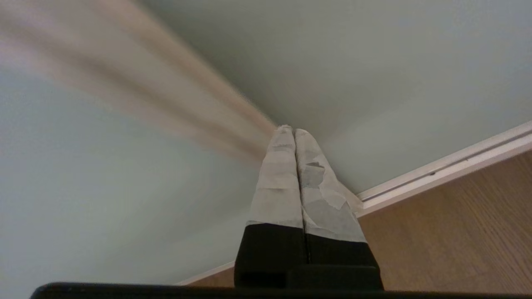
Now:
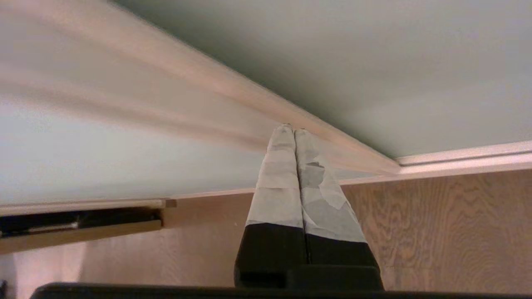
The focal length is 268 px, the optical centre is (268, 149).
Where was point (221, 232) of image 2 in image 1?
out of view
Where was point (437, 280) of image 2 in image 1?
out of view
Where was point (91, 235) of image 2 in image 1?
out of view
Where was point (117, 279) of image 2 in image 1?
out of view
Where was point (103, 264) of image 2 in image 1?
out of view
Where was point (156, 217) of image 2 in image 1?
out of view
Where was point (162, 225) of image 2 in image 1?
out of view
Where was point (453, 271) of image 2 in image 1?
out of view
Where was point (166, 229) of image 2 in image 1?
out of view
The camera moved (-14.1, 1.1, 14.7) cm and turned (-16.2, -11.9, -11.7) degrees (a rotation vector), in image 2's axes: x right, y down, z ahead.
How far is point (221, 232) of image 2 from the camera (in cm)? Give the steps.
In image 1: out of view, so can't triangulate
Estimated depth ≈ 102.0 cm
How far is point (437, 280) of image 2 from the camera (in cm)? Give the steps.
In image 1: out of view, so can't triangulate
Estimated depth ≈ 67.4 cm
